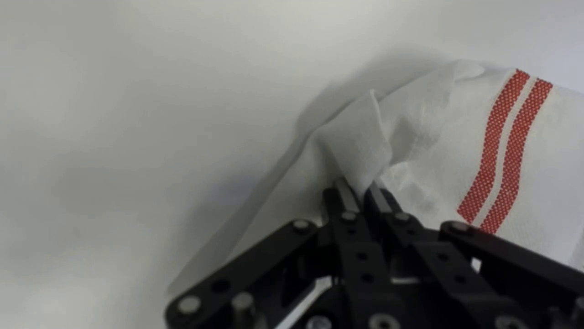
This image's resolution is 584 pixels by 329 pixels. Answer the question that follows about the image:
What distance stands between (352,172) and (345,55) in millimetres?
60

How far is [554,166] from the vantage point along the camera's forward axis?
0.602 ft

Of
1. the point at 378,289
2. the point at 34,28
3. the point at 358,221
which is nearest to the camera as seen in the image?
the point at 378,289

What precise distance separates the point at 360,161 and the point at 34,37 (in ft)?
0.526

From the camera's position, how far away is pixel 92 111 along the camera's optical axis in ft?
0.532

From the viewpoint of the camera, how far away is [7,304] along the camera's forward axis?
0.175m

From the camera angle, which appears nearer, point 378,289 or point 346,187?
point 378,289

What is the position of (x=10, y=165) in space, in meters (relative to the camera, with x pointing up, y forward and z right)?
(0.000, 0.163, -0.138)

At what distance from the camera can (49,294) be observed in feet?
0.577

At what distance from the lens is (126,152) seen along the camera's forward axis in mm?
167

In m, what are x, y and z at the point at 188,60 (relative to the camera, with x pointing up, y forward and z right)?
(0.051, 0.162, -0.051)

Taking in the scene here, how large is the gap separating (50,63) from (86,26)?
0.024 metres

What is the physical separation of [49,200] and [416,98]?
0.187 m

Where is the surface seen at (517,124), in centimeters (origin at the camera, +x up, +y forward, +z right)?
(2.2, 17.6, 11.7)

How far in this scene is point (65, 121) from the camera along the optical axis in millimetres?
162

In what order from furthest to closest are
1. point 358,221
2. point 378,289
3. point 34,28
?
point 34,28 → point 358,221 → point 378,289

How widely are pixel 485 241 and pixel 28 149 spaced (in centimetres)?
20.3

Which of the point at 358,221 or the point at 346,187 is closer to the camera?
the point at 358,221

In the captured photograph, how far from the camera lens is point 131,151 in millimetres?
167

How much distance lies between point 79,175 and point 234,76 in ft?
0.300

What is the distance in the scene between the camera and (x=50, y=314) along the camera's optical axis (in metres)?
0.178

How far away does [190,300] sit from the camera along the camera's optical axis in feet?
0.276

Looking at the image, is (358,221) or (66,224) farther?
(66,224)
